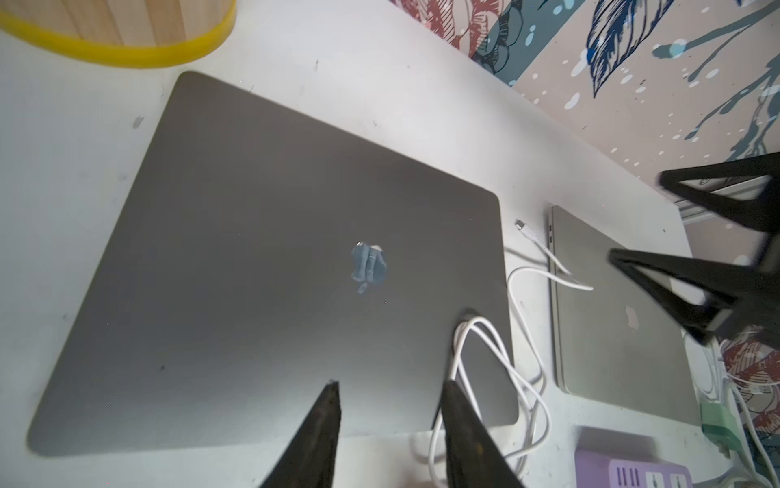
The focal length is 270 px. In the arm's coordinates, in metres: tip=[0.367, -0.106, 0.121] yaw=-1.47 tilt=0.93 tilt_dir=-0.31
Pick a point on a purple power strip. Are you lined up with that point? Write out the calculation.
Purple power strip: at (602, 470)
Spot straight below the gripper: (316, 373)
Error right in the picture ≈ 0.267 m
Error up in the picture ≈ -0.085 m
Picture right, in the arm's axes = (cos(yaw), sin(yaw)) = (cos(-1.47), sin(-1.47)) = (0.101, -0.995)
Picture up, in the arm's axes = (-sin(yaw), cos(yaw)) = (0.995, 0.101)
Move = error right × picture right + error up × picture up = 0.267 × (0.101, -0.995) + (-0.085) × (0.995, 0.101) = (-0.058, -0.274) m
Target = tip + move = (0.367, -0.106) + (-0.058, -0.274) = (0.309, -0.380) m
Distance to move = √((-0.058)² + (-0.274)²) = 0.280 m
Lined up (within 0.02 m)? 0.280 ≥ 0.02, so no
